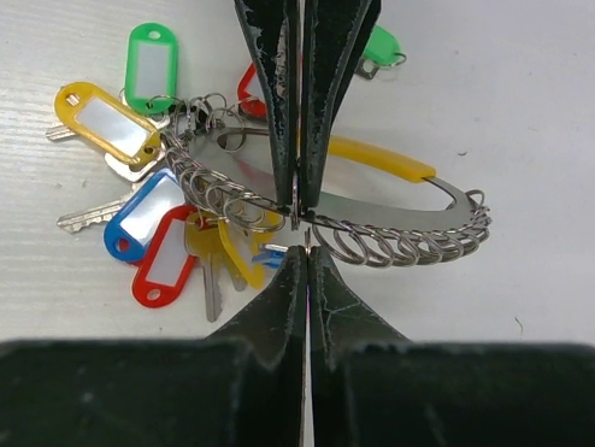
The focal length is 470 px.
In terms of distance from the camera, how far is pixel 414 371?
1.28 inches

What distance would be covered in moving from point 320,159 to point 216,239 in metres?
0.089

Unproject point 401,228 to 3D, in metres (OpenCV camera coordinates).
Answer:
(0.035, 0.002, 0.157)

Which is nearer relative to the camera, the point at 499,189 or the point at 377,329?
the point at 377,329

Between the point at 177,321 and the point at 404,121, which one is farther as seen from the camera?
the point at 404,121

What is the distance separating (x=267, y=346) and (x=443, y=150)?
22.4cm

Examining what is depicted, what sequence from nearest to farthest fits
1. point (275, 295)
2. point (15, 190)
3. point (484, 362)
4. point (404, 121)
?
point (484, 362) < point (275, 295) < point (15, 190) < point (404, 121)

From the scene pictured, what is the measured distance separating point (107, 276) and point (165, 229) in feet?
0.107

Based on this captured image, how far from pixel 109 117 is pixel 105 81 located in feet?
0.060

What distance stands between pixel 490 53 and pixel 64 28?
24.2cm

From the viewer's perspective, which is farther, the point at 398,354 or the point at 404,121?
the point at 404,121

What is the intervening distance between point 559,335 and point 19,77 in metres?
0.317

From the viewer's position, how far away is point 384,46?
0.838ft

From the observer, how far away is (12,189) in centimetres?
20.2

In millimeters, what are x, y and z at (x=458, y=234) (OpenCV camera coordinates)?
(57, 4, 164)

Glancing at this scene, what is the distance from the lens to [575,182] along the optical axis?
0.297 m

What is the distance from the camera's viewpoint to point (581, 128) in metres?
0.304

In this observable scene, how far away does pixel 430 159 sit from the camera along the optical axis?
266 millimetres

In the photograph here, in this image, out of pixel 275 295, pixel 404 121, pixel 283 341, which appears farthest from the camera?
pixel 404 121

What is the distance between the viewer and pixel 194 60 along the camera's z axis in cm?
23.1

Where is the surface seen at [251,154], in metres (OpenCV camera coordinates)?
(-0.023, -0.034, 0.232)

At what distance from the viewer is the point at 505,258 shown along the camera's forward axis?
0.273 meters

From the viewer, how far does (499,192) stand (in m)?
0.277
